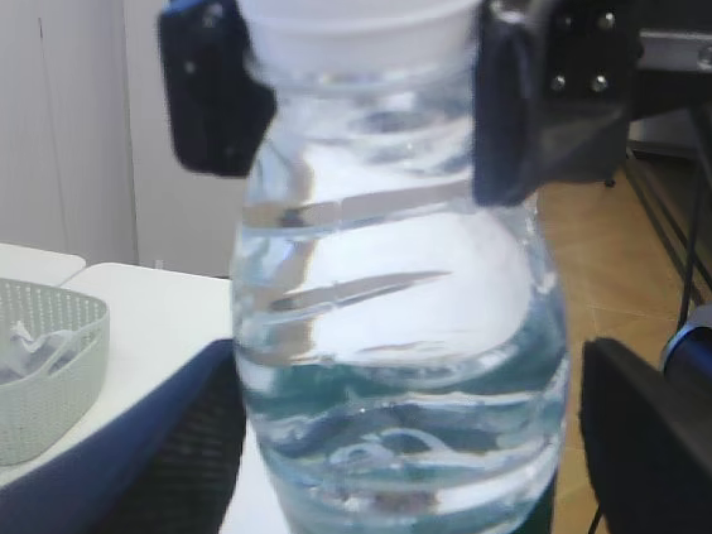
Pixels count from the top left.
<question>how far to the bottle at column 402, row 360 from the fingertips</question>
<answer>Something like 2.6 cm.</answer>
